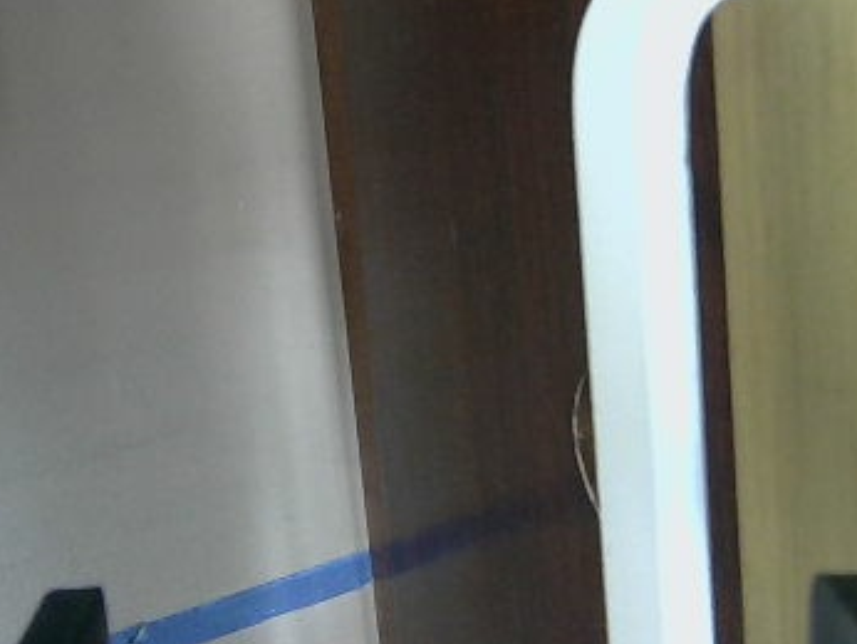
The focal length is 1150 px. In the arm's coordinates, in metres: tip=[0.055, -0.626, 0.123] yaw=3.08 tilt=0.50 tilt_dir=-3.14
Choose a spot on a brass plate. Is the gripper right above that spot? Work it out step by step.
Brass plate: pixel (811, 216)
Spot straight below the gripper: (159, 403)
Gap right in the picture ≈ 0.037 m
Gap up in the picture ≈ 0.054 m
Picture right, in the arm's axes = (cos(yaw), sin(yaw)) = (cos(3.08), sin(3.08)) = (-0.998, 0.062)
Picture up, in the arm's axes = (-sin(yaw), cos(yaw)) = (-0.062, -0.998)
Move = gap right × picture right + gap up × picture up = 0.037 × (-0.998, 0.062) + 0.054 × (-0.062, -0.998) = (-0.040, -0.052) m
New position = tip + move = (0.055, -0.626) + (-0.040, -0.052) = (0.015, -0.678) m
Length of the move = √((-0.040)² + (-0.052)²) = 0.066 m
Lined up (within 0.02 m)? 0.066 ≥ 0.02, so no
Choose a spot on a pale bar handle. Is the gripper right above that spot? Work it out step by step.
Pale bar handle: pixel (650, 387)
Spot straight below the gripper: (159, 403)
Gap right in the picture ≈ 0.010 m
Gap up in the picture ≈ 0.036 m
Picture right, in the arm's axes = (cos(yaw), sin(yaw)) = (cos(3.08), sin(3.08)) = (-0.998, 0.062)
Picture up, in the arm's axes = (-sin(yaw), cos(yaw)) = (-0.062, -0.998)
Move = gap right × picture right + gap up × picture up = 0.010 × (-0.998, 0.062) + 0.036 × (-0.062, -0.998) = (-0.012, -0.035) m
New position = tip + move = (0.055, -0.626) + (-0.012, -0.035) = (0.043, -0.661) m
Length of the move = √((-0.012)² + (-0.035)²) = 0.037 m
Lined up (within 0.02 m)? 0.037 ≥ 0.02, so no
